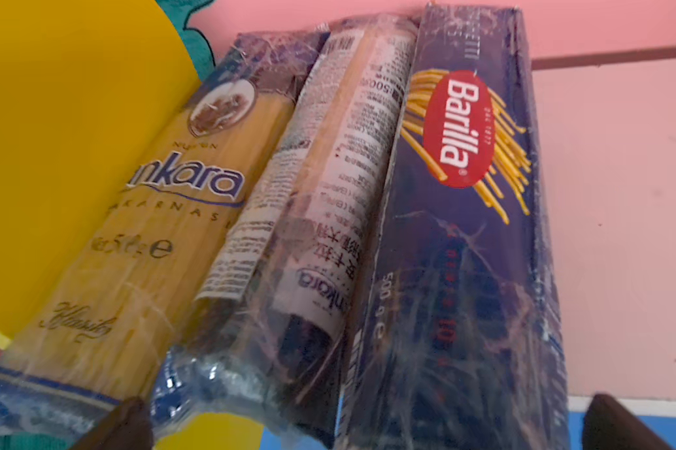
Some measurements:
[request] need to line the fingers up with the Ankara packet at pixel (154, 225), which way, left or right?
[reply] left
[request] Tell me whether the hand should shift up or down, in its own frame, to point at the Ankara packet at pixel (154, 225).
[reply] down
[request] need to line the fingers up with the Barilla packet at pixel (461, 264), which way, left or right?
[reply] right
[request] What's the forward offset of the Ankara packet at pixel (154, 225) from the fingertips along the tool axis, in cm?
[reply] 11 cm
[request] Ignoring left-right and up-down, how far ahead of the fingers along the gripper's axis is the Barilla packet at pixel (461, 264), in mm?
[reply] 60 mm
